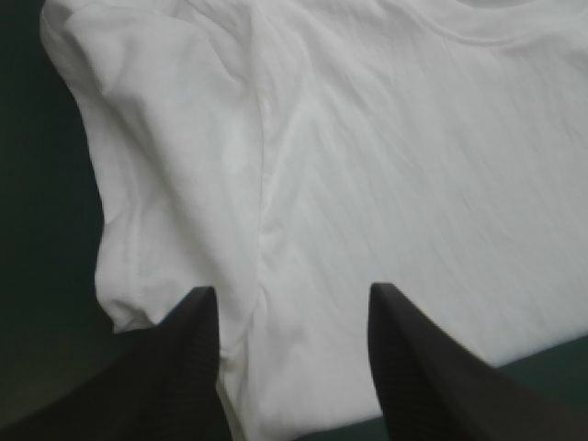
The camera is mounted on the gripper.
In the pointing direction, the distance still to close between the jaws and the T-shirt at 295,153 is 5.8 in.
